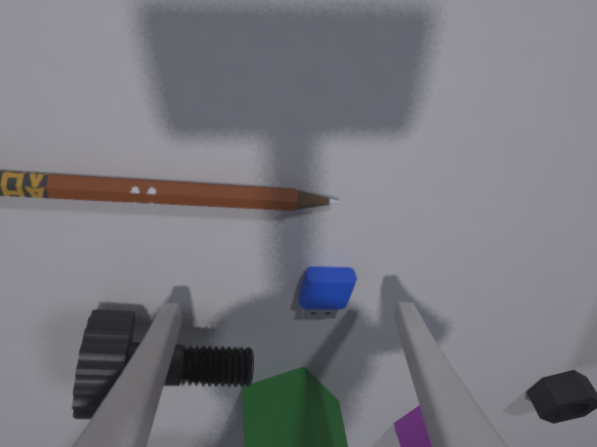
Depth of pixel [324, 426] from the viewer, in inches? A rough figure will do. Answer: Estimated at 8 inches.
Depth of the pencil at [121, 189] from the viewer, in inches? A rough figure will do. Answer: Estimated at 5 inches.
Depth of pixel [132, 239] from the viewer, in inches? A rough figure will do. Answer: Estimated at 6 inches.
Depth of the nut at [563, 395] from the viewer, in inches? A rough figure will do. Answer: Estimated at 10 inches.
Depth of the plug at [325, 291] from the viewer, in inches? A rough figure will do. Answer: Estimated at 6 inches.
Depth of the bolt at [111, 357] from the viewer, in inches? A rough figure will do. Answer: Estimated at 6 inches.
